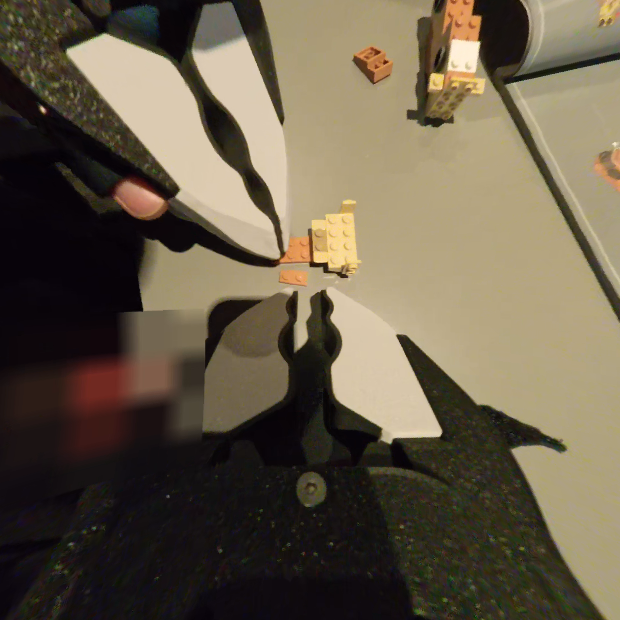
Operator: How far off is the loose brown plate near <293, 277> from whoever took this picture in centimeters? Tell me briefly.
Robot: It's roughly 15.3 cm from the lens.
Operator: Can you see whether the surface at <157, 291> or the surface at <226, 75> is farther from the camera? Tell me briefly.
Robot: The farther one is the surface at <157, 291>.
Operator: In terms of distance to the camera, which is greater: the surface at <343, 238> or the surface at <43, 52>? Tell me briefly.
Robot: That's the surface at <343, 238>.
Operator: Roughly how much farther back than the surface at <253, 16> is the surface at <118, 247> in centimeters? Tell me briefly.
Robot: 5.5 cm, approximately.
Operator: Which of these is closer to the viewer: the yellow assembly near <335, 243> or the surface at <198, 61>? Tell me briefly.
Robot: The surface at <198, 61>, it seems.
